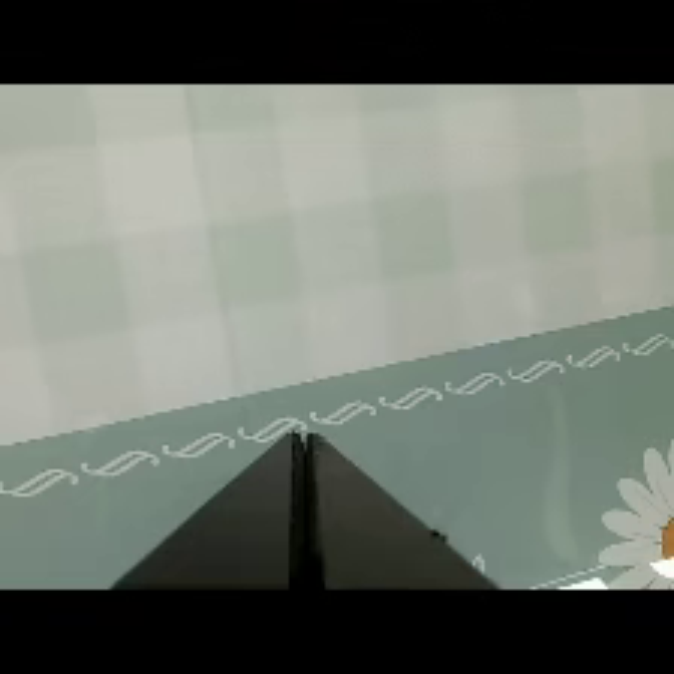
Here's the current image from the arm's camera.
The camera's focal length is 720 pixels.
- What's the camera's distance to the spot at (449, 464)?
Options: 72.2 cm | 18.2 cm | 36.2 cm | 9.1 cm
- 36.2 cm
- Find the depth of the spot at (347, 287).
Options: 70.9 cm | 33.9 cm | 148.4 cm
- 33.9 cm
- Camera distance of the spot at (136, 522)?
Options: 15.8 cm | 32.2 cm | 7.7 cm | 3.8 cm
- 32.2 cm
- In this picture, how far from the camera is the spot at (374, 389)?
Options: 8.1 cm | 34.8 cm | 16.8 cm | 3.9 cm
- 34.8 cm
